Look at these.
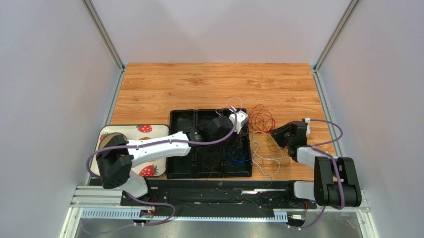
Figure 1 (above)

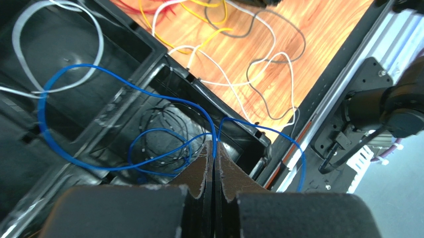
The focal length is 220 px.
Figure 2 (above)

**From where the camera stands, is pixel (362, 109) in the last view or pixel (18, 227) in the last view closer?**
pixel (18, 227) in the last view

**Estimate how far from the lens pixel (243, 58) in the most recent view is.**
30.4 centimetres

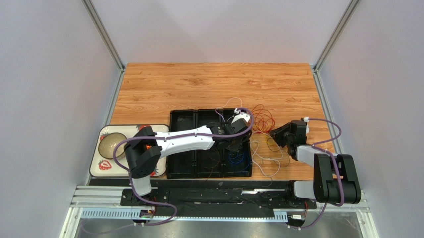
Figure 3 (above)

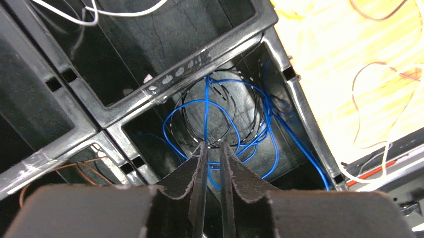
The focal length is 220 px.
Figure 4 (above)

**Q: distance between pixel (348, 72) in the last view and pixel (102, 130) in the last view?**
22.7 centimetres

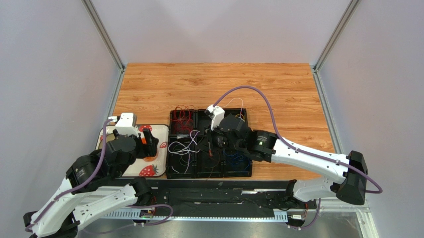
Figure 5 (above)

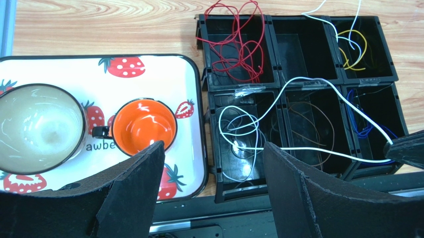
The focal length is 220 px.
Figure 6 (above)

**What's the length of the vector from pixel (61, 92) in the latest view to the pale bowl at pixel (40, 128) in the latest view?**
8.2 centimetres

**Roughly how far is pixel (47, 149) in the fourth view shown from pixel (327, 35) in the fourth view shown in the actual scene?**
24.2 centimetres

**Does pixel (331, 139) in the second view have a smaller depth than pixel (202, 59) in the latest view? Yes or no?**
yes

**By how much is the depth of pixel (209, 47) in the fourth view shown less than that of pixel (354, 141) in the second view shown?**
22.5 centimetres

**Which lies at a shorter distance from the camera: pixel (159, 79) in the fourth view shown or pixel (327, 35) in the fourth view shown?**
pixel (159, 79) in the fourth view shown

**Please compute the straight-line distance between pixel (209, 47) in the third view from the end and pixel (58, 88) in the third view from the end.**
8.7 centimetres

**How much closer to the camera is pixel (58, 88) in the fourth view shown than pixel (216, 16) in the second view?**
17.6 centimetres

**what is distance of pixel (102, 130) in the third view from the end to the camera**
12.9 centimetres

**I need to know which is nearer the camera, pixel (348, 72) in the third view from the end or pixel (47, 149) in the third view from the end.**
pixel (47, 149) in the third view from the end

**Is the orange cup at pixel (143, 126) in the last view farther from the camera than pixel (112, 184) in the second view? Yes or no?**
yes

